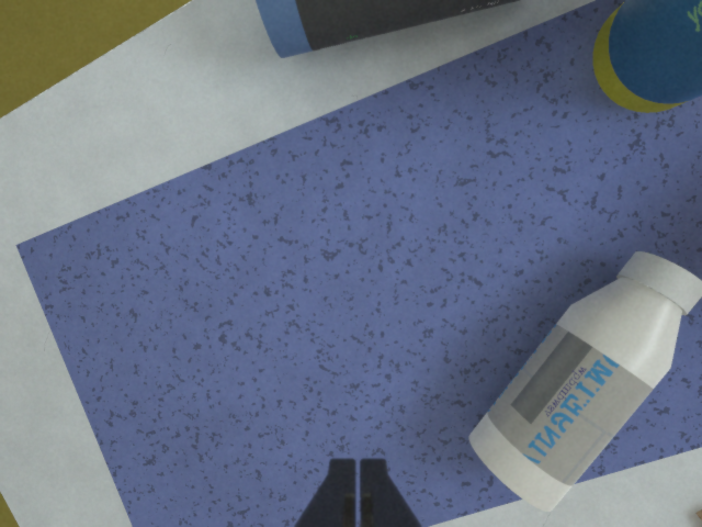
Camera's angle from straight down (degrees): 7
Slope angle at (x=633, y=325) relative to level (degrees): 32
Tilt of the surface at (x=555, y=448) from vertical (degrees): 82
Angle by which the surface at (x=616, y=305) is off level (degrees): 54
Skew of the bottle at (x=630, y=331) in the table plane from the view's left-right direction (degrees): 55
